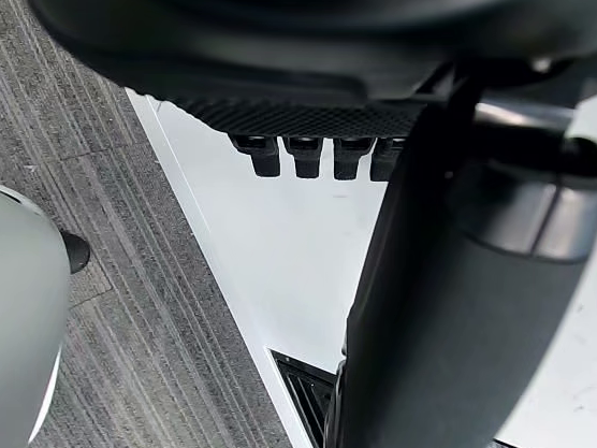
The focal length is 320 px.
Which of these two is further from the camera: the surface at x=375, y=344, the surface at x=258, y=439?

The surface at x=258, y=439.

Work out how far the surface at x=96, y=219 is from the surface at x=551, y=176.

25 inches.

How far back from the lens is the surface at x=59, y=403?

20 inches.

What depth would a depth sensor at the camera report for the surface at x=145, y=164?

23 inches.

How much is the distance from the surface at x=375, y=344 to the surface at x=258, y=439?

29 inches.

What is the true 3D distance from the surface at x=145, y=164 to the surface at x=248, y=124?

23 inches.

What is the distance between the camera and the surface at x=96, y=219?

22 inches.

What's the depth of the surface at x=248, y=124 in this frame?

3 inches.

